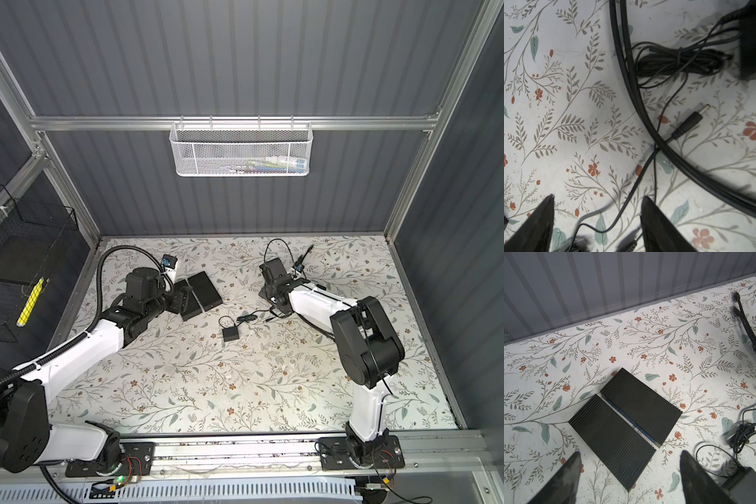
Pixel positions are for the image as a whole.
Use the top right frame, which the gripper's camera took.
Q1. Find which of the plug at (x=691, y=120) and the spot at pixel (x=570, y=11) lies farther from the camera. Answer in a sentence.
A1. Ranking the plug at (x=691, y=120) and the spot at pixel (x=570, y=11) by depth, the farther comes out as the spot at pixel (x=570, y=11).

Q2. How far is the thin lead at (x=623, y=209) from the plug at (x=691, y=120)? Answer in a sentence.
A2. The thin lead at (x=623, y=209) and the plug at (x=691, y=120) sit about 10 centimeters from each other.

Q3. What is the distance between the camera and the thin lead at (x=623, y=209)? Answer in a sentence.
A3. The range from the camera to the thin lead at (x=623, y=209) is 14 centimeters.

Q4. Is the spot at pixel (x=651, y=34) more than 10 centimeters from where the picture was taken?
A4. Yes

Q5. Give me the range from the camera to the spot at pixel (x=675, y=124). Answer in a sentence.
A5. The spot at pixel (x=675, y=124) appears at a camera distance of 14 centimeters.

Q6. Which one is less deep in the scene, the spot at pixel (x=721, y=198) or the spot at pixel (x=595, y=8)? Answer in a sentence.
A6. Looking at the spot at pixel (x=721, y=198) and the spot at pixel (x=595, y=8), what sits nearer the lens is the spot at pixel (x=721, y=198).

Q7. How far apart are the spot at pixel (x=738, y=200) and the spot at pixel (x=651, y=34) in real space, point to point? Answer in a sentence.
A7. The distance separating the spot at pixel (x=738, y=200) and the spot at pixel (x=651, y=34) is roughly 14 centimeters.

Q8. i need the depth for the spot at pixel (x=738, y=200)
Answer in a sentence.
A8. The spot at pixel (x=738, y=200) lies at roughly 12 centimeters from the camera.

